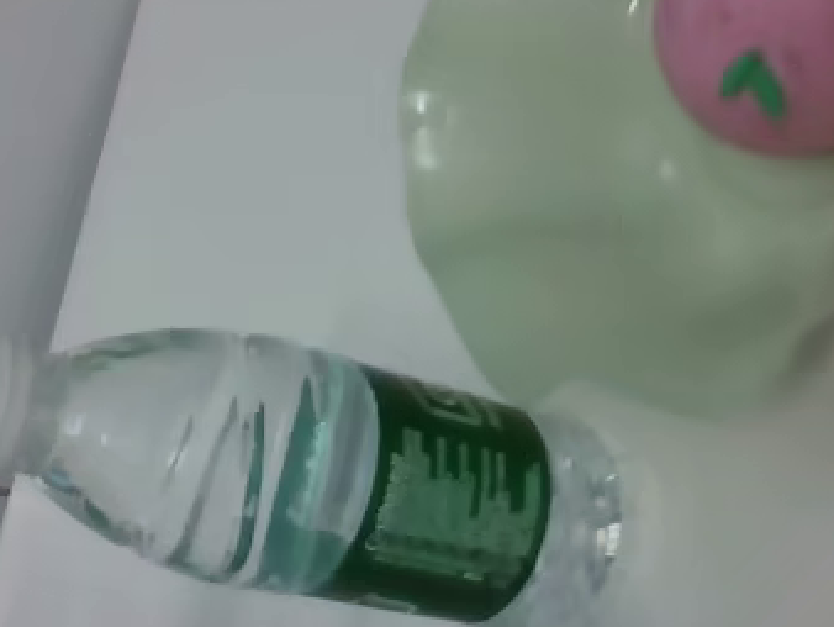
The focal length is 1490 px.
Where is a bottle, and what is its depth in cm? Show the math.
Position in the image: (334, 482)
Edge pixels: (245, 586), (283, 342)
Size in pixels = sqrt((283 - 245)**2 + (586 - 342)**2) = 247 px
Real size ~ 5.7 cm
Depth = focal length * real size / size in pixels = 1490 * 5.7 / 247 = 34.4 cm
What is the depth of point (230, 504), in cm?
33.5
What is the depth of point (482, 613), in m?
0.379
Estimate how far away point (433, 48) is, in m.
0.422
